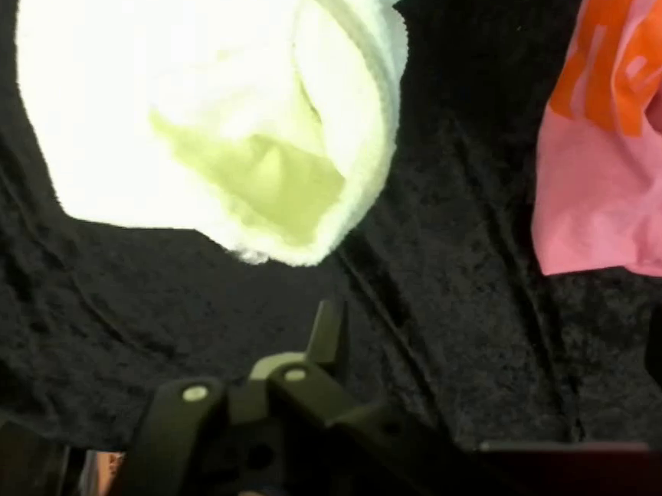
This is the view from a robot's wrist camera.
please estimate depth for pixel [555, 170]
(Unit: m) 0.277 m.
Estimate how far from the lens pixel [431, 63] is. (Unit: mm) 312 mm.
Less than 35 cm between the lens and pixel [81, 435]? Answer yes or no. No.
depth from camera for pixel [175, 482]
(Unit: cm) 8.9 cm.
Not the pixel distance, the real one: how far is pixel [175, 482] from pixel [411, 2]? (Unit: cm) 28.1 cm.
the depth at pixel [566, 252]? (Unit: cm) 28.4 cm.
